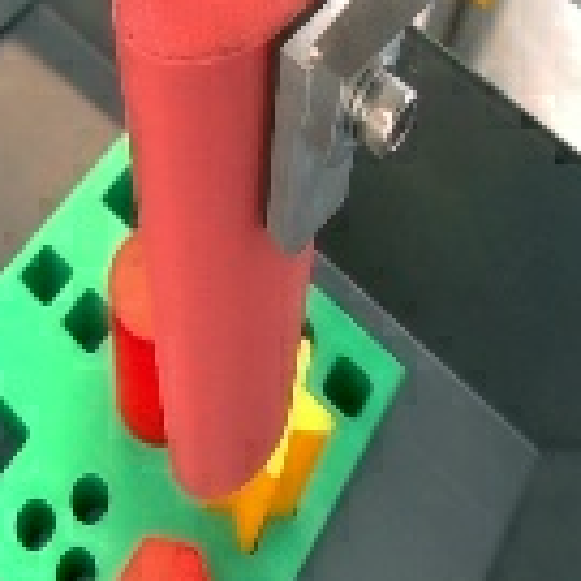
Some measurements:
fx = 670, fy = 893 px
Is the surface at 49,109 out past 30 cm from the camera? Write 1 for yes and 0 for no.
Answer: 1
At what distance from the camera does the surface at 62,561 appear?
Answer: It's 36 cm away.
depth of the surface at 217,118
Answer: Approximately 12 cm.
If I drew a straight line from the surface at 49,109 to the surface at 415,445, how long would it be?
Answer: Around 34 cm, point to point.
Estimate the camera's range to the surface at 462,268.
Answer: 47 cm.
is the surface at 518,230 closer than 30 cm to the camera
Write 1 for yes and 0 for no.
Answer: 0
